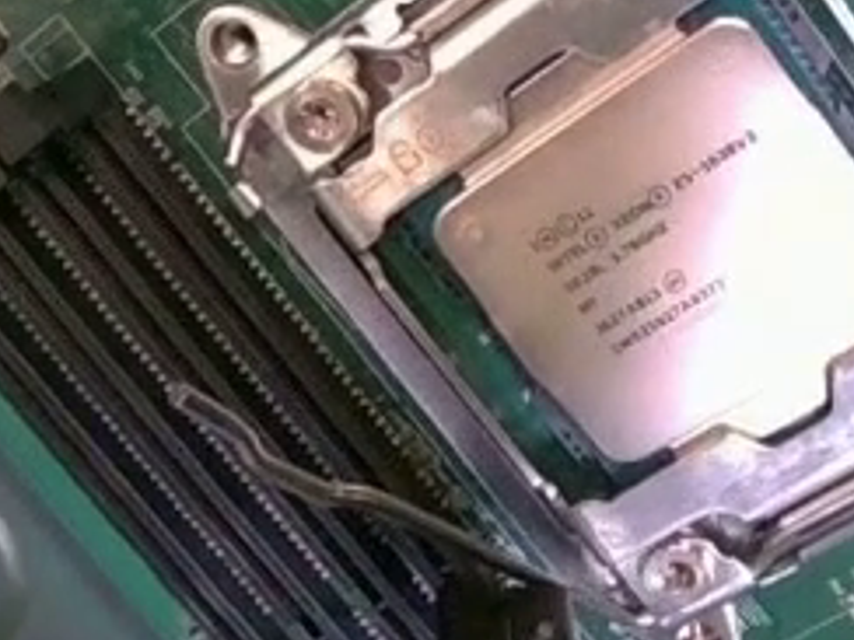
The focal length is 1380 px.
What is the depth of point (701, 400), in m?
0.157
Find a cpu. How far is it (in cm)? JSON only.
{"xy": [680, 239], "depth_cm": 15.1}
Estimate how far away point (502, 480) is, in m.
0.171
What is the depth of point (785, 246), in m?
0.149
